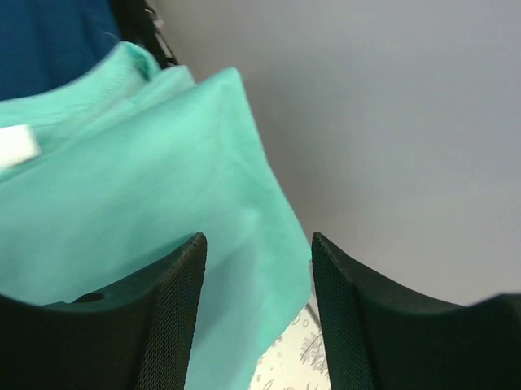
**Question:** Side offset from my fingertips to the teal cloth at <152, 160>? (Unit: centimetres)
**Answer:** left 4.6 centimetres

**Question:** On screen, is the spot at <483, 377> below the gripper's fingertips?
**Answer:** yes

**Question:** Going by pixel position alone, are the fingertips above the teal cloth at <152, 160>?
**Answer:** no

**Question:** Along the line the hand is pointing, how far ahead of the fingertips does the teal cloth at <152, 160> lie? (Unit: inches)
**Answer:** approx. 0.8 inches

